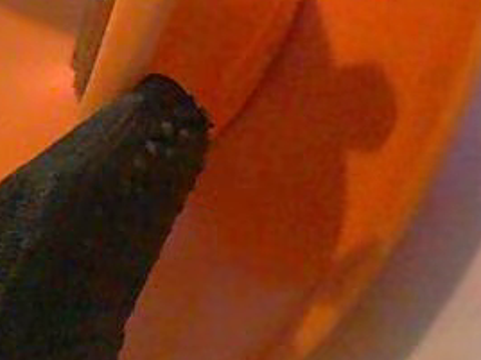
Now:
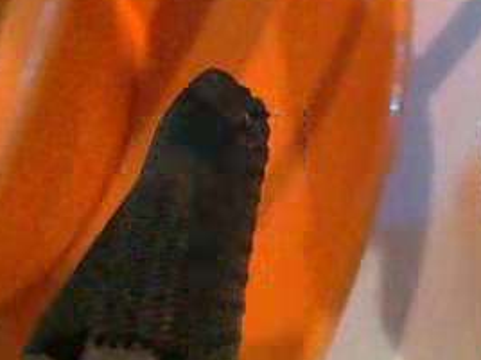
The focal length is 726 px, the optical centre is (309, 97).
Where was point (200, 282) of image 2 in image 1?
on the gripper
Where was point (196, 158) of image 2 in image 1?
on the gripper
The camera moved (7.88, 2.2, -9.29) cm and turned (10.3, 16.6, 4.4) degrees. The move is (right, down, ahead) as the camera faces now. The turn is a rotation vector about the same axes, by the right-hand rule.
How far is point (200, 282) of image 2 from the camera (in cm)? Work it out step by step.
Same point in image 1: it moves with the camera, so can't triangulate
Depth ≈ 6.7 cm
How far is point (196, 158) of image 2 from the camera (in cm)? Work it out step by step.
Same point in image 1: it moves with the camera, so can't triangulate
Depth ≈ 7.9 cm
